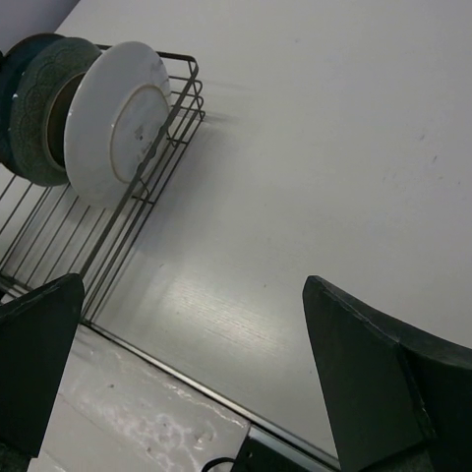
**Question:** Determine the length of the plain white plate near [120, 107]. Give it in millimetres. Number only.
**Answer:** 196

**Question:** which is nearer, the rack near [34, 233] or the plain white plate near [120, 107]
**Answer:** plain white plate

